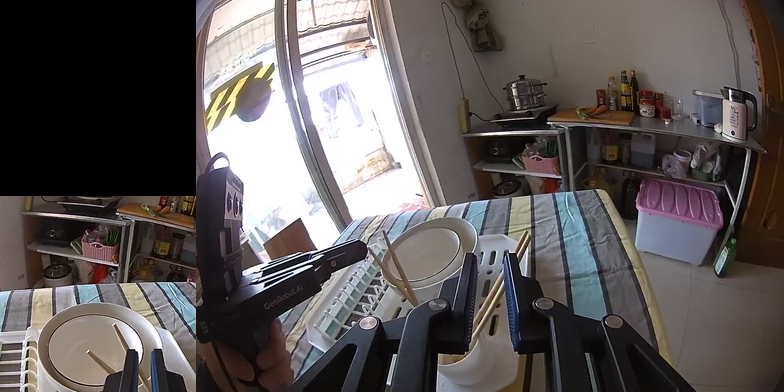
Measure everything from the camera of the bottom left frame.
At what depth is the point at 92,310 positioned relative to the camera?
31.2 centimetres

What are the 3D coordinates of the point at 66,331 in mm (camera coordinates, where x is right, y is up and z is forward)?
(-43, -49, 283)

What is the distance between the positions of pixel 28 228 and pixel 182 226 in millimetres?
1011

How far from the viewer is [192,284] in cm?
54.8

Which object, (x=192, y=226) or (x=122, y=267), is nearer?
(x=192, y=226)

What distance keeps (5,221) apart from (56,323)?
3.828 feet

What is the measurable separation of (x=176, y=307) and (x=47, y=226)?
1246 mm

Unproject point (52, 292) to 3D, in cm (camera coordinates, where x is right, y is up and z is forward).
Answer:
(-10.4, 0.4, 48.1)

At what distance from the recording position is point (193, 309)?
0.449 m

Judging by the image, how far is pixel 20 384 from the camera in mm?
278

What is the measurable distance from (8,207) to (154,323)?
1187mm

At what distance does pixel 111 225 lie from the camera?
1241 mm

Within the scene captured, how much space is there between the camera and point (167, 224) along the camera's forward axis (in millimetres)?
1049

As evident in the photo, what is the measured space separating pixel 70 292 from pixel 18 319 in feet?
0.440

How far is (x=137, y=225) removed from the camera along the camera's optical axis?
1.245 m

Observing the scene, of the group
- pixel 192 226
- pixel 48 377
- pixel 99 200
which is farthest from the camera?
pixel 99 200

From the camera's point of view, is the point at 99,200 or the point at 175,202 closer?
the point at 99,200

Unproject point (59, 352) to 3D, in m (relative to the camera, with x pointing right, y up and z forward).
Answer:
(-0.049, -0.070, 0.253)

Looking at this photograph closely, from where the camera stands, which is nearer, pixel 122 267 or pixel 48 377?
pixel 48 377

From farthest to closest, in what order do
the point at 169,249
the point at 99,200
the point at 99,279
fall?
the point at 99,279, the point at 169,249, the point at 99,200

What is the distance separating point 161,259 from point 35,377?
133.2 cm

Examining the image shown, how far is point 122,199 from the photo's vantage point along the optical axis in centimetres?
149.5

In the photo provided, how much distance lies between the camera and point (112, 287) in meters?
0.510
